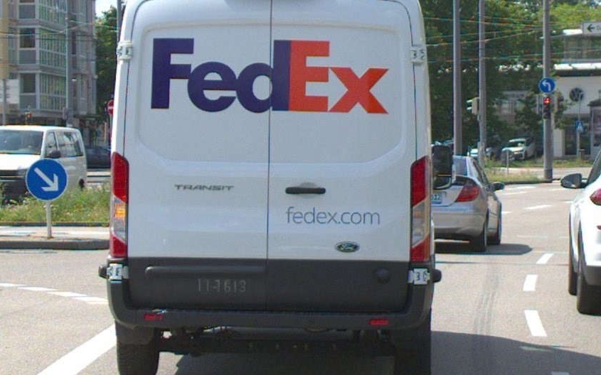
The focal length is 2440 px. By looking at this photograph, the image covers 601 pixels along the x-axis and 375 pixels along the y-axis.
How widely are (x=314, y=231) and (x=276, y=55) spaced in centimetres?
104

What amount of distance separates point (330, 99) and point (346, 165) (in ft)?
1.30

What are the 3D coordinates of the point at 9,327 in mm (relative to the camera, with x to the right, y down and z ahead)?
(-2364, 1134, 19749)

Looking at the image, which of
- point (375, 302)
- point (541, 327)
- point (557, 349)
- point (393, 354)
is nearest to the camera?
point (375, 302)

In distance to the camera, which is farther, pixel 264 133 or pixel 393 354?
pixel 393 354

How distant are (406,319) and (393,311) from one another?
0.11m

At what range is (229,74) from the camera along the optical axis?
561 inches

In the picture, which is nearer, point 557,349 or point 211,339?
point 211,339

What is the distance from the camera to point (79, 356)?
17299 millimetres

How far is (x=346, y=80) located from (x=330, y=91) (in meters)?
0.11

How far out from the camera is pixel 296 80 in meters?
14.2

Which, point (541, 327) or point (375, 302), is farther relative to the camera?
point (541, 327)

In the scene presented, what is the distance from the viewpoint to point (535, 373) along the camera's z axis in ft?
54.9

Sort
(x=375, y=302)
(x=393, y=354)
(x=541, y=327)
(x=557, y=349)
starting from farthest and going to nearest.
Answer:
(x=541, y=327) → (x=557, y=349) → (x=393, y=354) → (x=375, y=302)

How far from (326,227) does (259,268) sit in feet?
1.49

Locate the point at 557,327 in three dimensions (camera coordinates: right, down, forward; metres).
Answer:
(2.19, 1.18, 20.84)

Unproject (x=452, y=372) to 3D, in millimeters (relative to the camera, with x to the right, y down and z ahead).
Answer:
(1042, 1257, 16696)

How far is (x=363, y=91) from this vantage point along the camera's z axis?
14.3m

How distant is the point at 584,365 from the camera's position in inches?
682

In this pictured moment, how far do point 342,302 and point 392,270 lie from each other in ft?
1.25

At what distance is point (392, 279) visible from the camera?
14228 millimetres

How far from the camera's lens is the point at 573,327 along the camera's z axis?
2093 cm

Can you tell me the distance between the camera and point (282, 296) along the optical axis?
14166 mm
